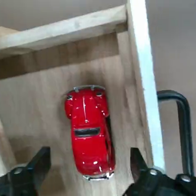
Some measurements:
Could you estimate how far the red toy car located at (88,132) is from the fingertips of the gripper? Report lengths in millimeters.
19 mm
